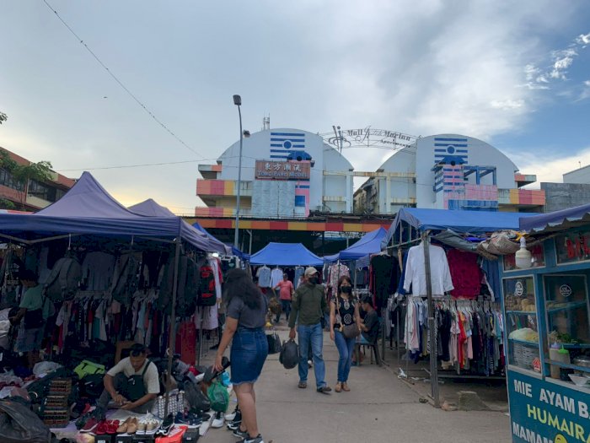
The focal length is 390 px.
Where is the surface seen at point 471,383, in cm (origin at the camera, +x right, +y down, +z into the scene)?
(309, 283, 687)

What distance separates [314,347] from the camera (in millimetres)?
6102

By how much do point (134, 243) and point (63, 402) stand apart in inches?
109

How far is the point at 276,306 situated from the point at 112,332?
7.86 meters

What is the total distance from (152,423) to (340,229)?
68.8 feet

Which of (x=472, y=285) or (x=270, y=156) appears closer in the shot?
(x=472, y=285)

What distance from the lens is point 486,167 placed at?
3419 cm

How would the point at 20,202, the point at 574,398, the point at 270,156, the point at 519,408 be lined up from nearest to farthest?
the point at 574,398
the point at 519,408
the point at 20,202
the point at 270,156

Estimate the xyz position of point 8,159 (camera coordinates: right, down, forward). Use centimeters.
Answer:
(-847, -185, 1162)

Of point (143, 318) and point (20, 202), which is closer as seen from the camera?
point (143, 318)

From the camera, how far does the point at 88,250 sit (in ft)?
22.0

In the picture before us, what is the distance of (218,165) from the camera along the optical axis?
3600 cm

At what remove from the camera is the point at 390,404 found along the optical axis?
18.4ft

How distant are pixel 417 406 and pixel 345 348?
4.20 ft

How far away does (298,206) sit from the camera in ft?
107

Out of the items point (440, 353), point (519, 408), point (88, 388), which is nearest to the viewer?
point (519, 408)

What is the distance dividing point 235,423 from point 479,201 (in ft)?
102

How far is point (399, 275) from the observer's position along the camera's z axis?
8.08m

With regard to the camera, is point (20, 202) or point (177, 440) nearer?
point (177, 440)

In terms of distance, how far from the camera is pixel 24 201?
23.3 meters

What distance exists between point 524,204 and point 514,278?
117 feet

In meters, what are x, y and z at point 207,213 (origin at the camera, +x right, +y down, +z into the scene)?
(-7.01, -0.61, 31.55)

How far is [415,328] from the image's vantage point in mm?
6516
